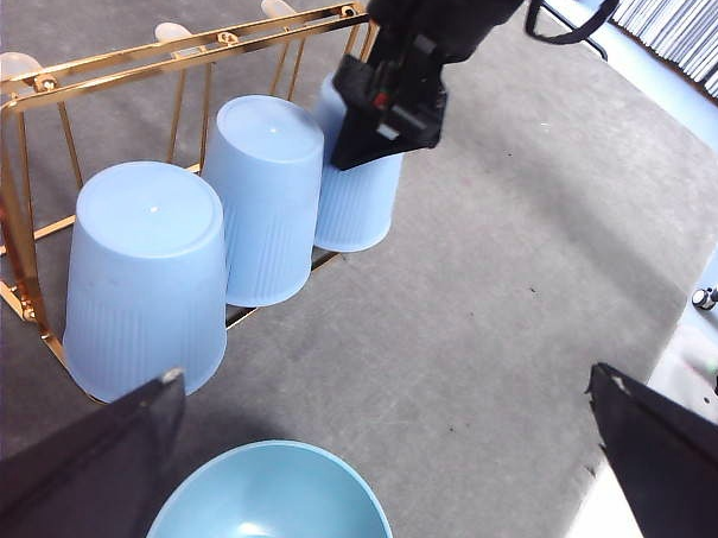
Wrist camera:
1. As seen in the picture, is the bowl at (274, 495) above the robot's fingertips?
no
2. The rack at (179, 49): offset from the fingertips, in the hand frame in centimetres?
left by 10.2 cm; up by 7.2 cm; forward by 17.4 cm
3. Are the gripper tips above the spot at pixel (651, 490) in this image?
yes
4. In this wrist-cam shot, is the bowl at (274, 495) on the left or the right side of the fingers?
left
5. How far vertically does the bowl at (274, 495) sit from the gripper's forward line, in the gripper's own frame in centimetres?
down by 15.8 cm
